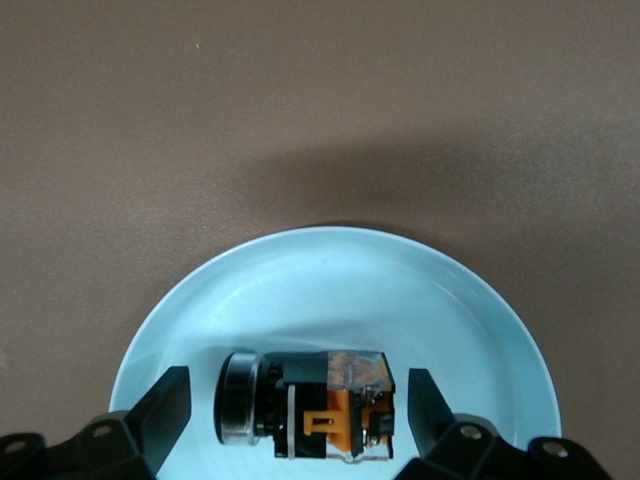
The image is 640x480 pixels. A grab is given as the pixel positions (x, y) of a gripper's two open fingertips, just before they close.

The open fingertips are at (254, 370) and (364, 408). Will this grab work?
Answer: No

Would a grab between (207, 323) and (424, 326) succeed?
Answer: No

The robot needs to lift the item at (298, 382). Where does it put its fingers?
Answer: [[211, 352], [406, 425]]

